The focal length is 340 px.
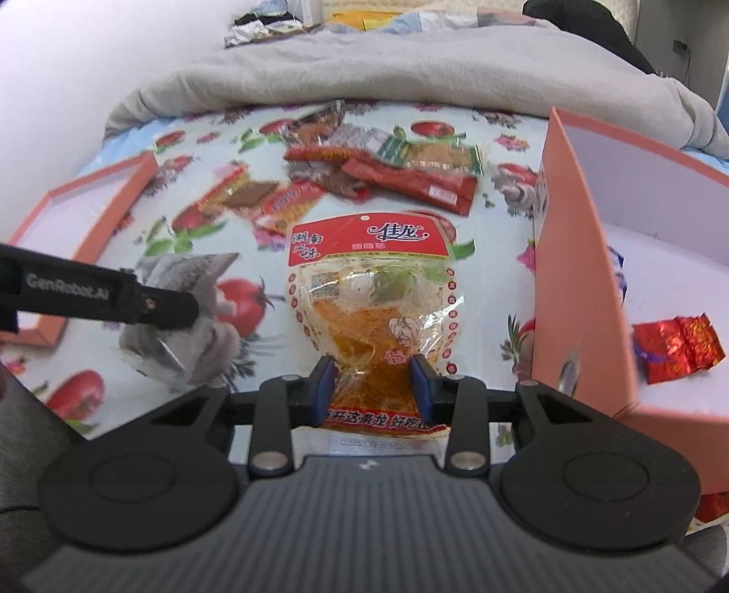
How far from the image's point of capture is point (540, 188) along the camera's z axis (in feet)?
0.978

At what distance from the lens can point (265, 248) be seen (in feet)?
1.011

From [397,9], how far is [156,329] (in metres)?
1.952

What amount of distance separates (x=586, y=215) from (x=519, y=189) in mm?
236

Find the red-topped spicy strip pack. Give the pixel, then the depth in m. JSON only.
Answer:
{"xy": [372, 292], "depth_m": 0.163}

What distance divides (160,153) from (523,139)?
0.634 metres

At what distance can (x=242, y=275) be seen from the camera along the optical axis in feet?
0.935

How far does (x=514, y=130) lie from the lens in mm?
474

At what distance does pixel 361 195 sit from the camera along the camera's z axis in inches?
14.11

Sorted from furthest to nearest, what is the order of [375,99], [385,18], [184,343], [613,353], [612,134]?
[385,18] → [375,99] → [612,134] → [184,343] → [613,353]

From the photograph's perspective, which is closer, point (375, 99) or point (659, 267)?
point (659, 267)

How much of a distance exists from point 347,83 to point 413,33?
397mm

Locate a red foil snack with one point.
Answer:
(675, 347)

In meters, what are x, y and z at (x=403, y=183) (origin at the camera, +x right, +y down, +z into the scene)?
(0.035, -0.102, 0.343)

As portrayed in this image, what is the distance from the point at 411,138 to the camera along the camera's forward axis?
0.453 meters

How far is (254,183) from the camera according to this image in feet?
1.282

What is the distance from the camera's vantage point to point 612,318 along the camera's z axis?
0.326ft

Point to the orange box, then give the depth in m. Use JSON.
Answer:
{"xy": [588, 256], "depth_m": 0.138}

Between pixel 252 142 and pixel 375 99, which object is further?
pixel 375 99

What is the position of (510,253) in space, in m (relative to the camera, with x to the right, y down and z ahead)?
(0.129, -0.025, 0.292)
